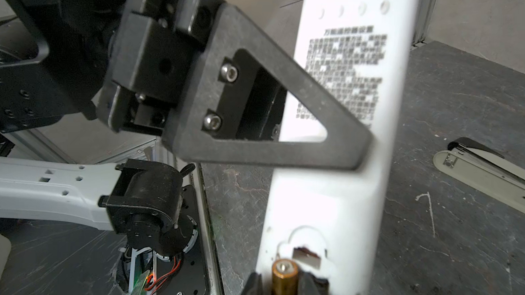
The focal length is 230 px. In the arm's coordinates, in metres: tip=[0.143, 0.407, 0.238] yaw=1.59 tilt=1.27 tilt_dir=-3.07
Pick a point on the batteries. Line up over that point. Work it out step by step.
Batteries: at (284, 283)
Going straight down, the gripper lands at: (277, 282)
Gap right in the picture ≈ 0.005 m
Gap up in the picture ≈ -0.003 m
Picture right, in the arm's axes = (cos(yaw), sin(yaw)) = (cos(1.59), sin(1.59)) = (-0.019, 1.000)
Picture up, in the arm's axes = (-sin(yaw), cos(yaw)) = (-1.000, -0.019)
Move = gap right × picture right + gap up × picture up = 0.005 × (-0.019, 1.000) + (-0.003) × (-1.000, -0.019) = (0.003, 0.005) m
Goal = tip + move = (0.143, 0.407) + (0.003, 0.005) = (0.146, 0.412) m
Distance to move = √(0.003² + 0.005²) = 0.006 m
Lined up already (within 0.02 m)? 0.006 < 0.02, so yes
